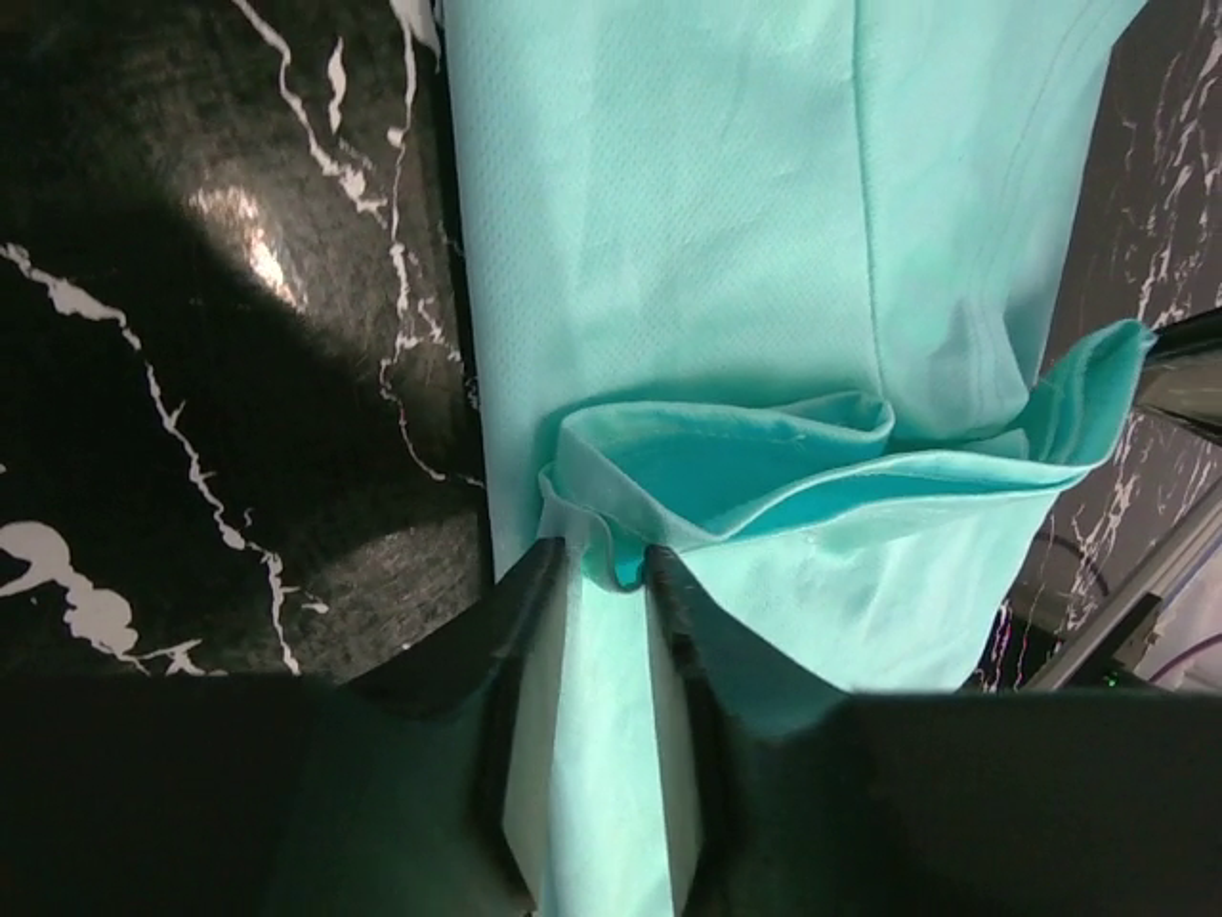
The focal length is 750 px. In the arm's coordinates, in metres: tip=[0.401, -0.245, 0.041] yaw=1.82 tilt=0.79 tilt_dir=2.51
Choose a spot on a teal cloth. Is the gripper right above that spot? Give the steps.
Teal cloth: at (766, 228)
Spot straight below the gripper: (593, 555)
Gap right in the image ≈ 0.057 m
Gap up in the image ≈ 0.060 m
Image right, in the arm's axes = (cos(yaw), sin(yaw)) = (cos(1.82), sin(1.82)) = (-0.247, 0.969)
Image up, in the arm's axes = (-sin(yaw), cos(yaw)) = (-0.969, -0.247)
Move = gap right × image right + gap up × image up = 0.057 × (-0.247, 0.969) + 0.060 × (-0.969, -0.247) = (-0.072, 0.040) m
Goal = tip + move = (0.401, -0.245) + (-0.072, 0.040) = (0.329, -0.205) m
Length of the move = √((-0.072)² + 0.040²) = 0.082 m
Lined up (within 0.02 m)? 0.082 ≥ 0.02, so no
